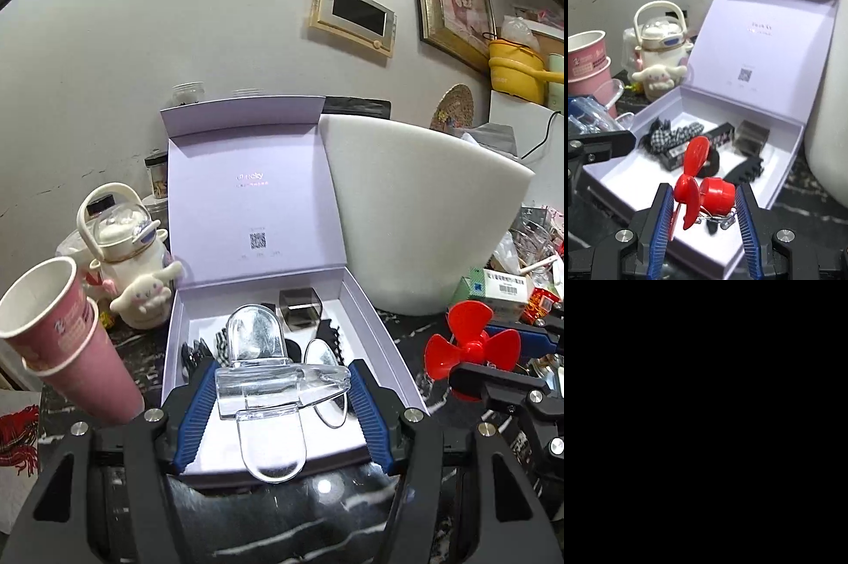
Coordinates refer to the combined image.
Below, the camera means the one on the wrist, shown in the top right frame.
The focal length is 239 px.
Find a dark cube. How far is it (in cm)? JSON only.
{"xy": [752, 138], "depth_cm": 33.3}
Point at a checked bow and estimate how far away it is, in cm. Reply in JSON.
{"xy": [677, 134], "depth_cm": 32.4}
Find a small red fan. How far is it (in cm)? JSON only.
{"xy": [706, 192], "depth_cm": 11.7}
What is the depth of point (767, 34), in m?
0.35
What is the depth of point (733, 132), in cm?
36.6
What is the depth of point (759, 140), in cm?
32.9
